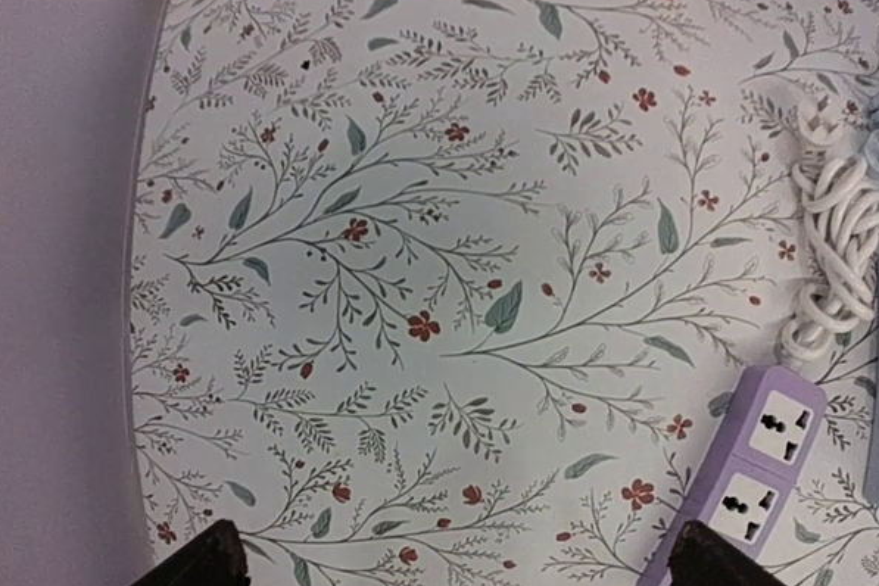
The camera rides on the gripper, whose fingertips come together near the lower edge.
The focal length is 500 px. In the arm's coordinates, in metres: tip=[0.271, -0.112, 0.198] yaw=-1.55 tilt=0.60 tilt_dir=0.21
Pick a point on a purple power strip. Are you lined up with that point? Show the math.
Purple power strip: pixel (750, 470)
Going straight down, the gripper lands at: (501, 443)
Offset right in the image ≈ 0.140 m
Offset up in the image ≈ -0.018 m
Image right, in the arm's axes = (cos(yaw), sin(yaw)) = (cos(-1.55), sin(-1.55)) = (0.021, -1.000)
Image up, in the arm's axes = (-sin(yaw), cos(yaw)) = (1.000, 0.021)
Move = offset right × image right + offset up × image up = 0.140 × (0.021, -1.000) + (-0.018) × (1.000, 0.021) = (-0.015, -0.140) m
Target = tip + move = (0.271, -0.112) + (-0.015, -0.140) = (0.256, -0.252) m
Length of the move = √((-0.015)² + (-0.140)²) = 0.141 m
Lined up (within 0.02 m)? 0.141 ≥ 0.02, so no
